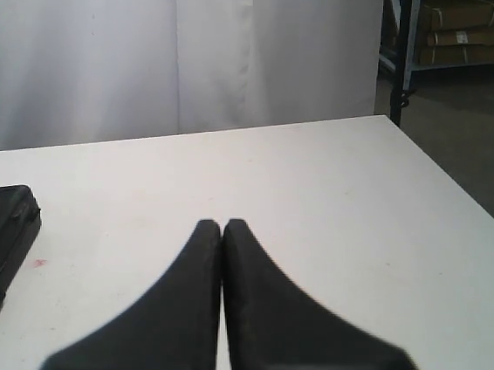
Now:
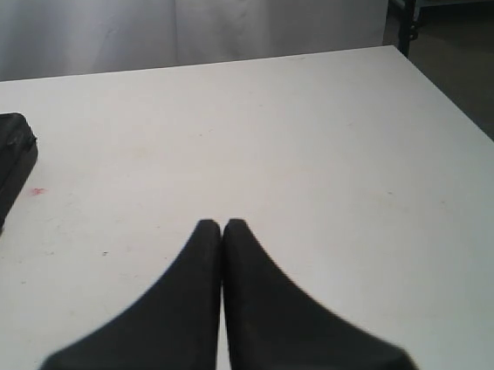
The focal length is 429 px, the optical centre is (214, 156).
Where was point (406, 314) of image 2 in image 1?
out of view
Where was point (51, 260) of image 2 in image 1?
[50, 337]
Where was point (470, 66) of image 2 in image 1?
[464, 128]
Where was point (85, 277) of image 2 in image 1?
hidden
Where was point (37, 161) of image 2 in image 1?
[39, 232]
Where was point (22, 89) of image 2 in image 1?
[28, 158]
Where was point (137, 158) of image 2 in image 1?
[139, 228]
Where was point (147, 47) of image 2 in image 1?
[150, 115]
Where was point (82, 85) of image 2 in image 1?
[87, 154]
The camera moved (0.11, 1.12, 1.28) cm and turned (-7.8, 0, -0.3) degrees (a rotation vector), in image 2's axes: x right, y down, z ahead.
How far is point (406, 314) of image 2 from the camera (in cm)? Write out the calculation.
Same point in image 1: out of view, so can't triangulate
Estimated depth ≈ 29.9 cm
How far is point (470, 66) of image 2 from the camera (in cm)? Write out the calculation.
Same point in image 1: (464, 128)
Lens distortion: small
Corrected for the turn = (464, 128) rotated by (7.8, 0, 0.3) degrees = (469, 70)
Disparity in y = 70 - 66 = 4 px, too small to triangulate
Estimated depth ≈ 221.7 cm
